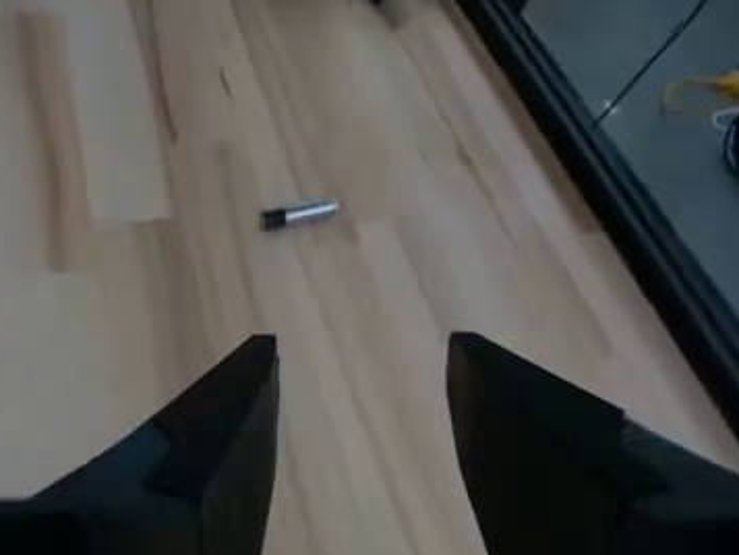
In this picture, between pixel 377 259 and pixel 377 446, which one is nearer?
pixel 377 446

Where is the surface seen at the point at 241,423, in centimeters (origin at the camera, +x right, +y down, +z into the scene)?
(-1.4, 1.6, 7.5)

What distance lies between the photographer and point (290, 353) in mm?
318

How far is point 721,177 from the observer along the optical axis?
6.197 feet

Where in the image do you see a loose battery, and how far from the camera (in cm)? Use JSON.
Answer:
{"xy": [301, 214], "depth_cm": 36.1}

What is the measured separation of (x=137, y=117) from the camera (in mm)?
374

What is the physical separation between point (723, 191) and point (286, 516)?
1870 millimetres

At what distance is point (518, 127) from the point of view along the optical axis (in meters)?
0.46

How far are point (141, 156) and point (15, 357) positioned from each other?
13.2 centimetres

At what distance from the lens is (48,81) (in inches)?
14.54

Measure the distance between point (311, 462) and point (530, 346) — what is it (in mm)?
134

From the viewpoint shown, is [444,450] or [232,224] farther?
[232,224]

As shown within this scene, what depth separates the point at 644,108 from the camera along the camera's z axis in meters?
1.98

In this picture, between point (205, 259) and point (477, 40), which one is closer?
point (205, 259)

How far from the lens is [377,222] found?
14.88 inches

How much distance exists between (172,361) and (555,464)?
0.824 feet

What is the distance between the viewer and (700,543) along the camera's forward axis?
0.172 ft

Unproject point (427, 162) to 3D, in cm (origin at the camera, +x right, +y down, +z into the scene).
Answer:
(3.4, -7.0, 41.6)
